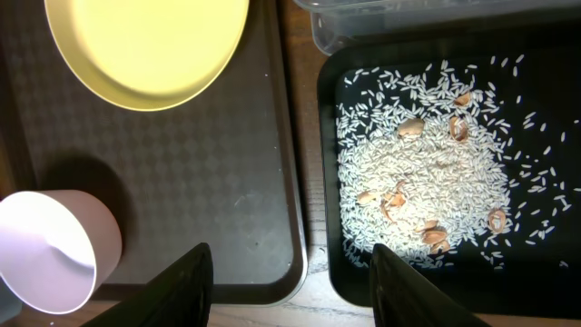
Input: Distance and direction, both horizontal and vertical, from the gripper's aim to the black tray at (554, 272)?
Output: right: 8.0in, down: 3.8in
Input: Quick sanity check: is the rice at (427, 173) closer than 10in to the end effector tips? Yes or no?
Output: yes
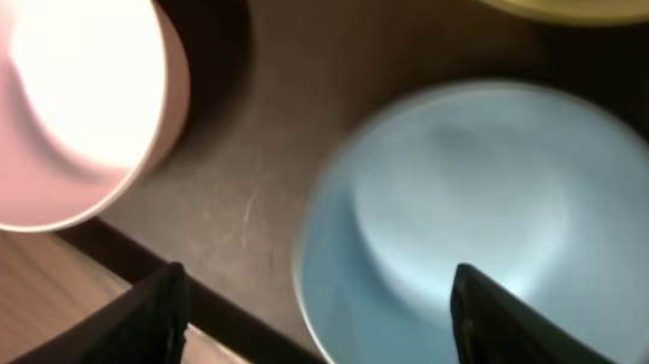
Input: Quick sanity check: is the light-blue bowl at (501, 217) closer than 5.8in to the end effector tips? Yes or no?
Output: yes
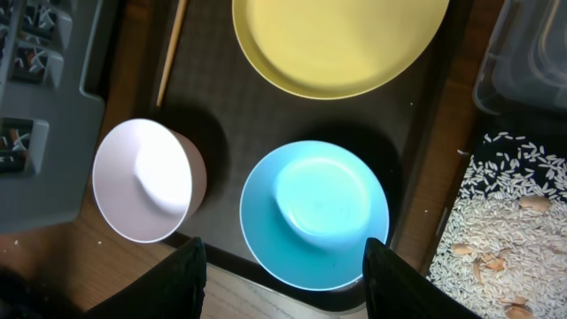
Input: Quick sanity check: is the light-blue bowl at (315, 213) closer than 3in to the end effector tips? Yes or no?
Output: no
